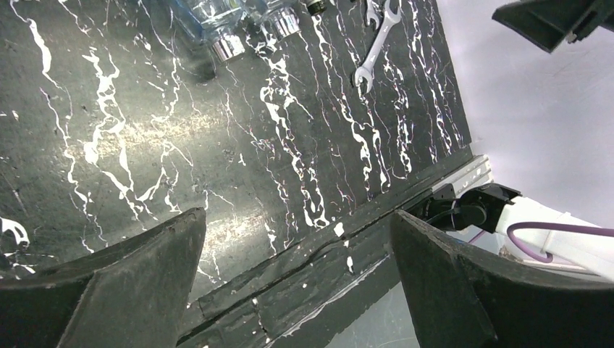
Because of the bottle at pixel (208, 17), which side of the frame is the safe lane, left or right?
right
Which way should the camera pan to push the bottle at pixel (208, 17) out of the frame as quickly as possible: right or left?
right
